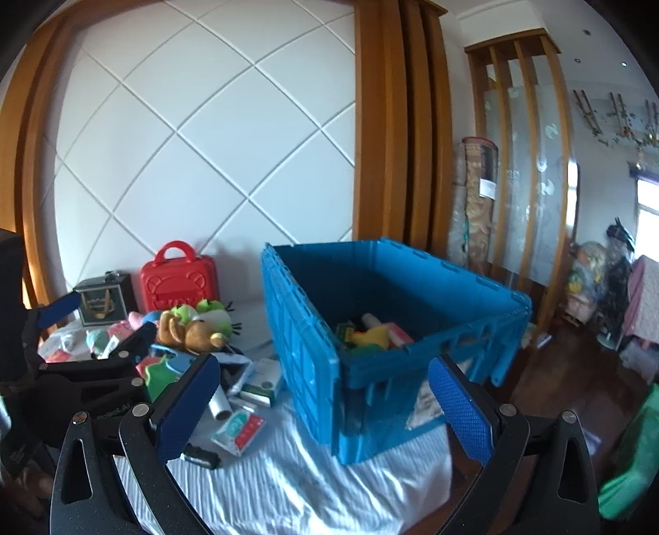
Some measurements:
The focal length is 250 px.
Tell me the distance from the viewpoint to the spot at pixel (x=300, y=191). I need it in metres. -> Around 0.98 metres.
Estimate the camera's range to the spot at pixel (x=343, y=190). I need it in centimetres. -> 103 centimetres from the camera.
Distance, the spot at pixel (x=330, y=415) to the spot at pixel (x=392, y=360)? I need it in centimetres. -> Best guess: 10 centimetres.
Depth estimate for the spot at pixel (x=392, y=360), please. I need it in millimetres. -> Its depth is about 251 millimetres.
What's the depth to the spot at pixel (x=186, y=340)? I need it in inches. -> Its depth is about 21 inches.
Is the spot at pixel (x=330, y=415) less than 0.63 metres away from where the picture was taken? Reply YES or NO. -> YES
